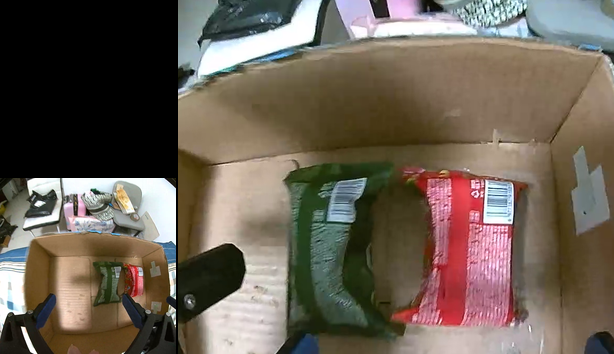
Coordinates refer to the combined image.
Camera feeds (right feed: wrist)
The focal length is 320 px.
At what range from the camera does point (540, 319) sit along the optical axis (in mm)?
185

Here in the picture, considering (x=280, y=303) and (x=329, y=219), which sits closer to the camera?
(x=329, y=219)

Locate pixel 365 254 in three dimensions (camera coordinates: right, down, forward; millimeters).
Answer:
(-21, 52, 218)

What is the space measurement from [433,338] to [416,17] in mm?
843

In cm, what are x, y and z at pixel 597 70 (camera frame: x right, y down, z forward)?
(10.3, -6.3, 14.3)

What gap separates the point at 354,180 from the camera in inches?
7.85

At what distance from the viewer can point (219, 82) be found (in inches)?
6.95

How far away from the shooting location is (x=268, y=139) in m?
0.245

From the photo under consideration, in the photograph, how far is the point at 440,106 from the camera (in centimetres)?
20.1

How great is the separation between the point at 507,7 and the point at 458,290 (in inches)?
31.09

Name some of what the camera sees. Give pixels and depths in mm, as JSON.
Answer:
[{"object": "red bag", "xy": [471, 253], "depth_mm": 179}, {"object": "box", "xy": [605, 221], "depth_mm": 138}, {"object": "green bag", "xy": [330, 253], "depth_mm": 181}]

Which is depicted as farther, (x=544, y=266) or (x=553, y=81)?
(x=544, y=266)

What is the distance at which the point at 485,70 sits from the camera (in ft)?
0.541

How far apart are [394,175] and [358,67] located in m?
0.095

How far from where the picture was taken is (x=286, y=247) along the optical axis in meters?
0.241

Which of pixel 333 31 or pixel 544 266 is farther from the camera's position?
pixel 333 31

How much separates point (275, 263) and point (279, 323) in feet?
0.153

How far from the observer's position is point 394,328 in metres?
0.194
